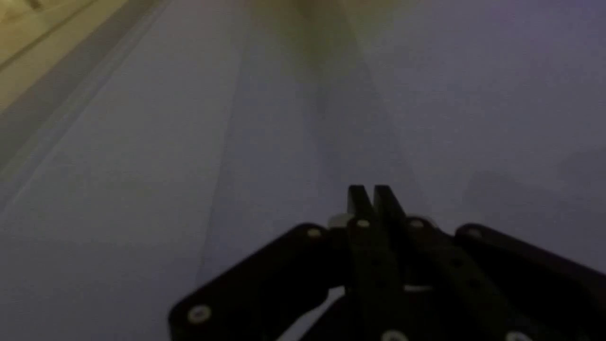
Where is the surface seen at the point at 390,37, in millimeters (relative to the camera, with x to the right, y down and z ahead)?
(111, -176, 456)

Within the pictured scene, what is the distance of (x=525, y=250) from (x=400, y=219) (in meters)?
0.04

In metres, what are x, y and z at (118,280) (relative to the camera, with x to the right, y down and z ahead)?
(-0.077, 0.045, 0.142)

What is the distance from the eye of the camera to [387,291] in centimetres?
8.5

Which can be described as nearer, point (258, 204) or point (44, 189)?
point (44, 189)

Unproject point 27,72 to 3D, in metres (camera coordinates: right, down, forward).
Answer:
(-0.298, -0.106, 0.372)

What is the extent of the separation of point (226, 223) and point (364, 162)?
0.598 feet

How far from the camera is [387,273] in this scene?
0.09 m

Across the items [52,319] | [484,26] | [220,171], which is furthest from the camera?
[484,26]

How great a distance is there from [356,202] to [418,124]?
20.5 cm

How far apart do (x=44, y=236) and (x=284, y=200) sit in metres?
0.17

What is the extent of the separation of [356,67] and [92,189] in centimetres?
39.2

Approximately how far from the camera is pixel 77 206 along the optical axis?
14.6cm

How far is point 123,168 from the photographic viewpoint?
0.17 meters

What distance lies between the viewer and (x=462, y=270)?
0.09 meters

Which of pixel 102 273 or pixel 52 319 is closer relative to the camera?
pixel 52 319

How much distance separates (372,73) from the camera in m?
0.44

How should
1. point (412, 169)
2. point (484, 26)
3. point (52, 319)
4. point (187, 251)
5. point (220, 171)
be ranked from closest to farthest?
point (52, 319) → point (187, 251) → point (220, 171) → point (412, 169) → point (484, 26)

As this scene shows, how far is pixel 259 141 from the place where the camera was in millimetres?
293

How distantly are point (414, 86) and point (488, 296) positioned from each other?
1.024 feet

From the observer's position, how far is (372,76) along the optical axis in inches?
17.02

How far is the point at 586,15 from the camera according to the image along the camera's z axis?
25.9cm

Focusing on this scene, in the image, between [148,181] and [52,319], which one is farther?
[148,181]
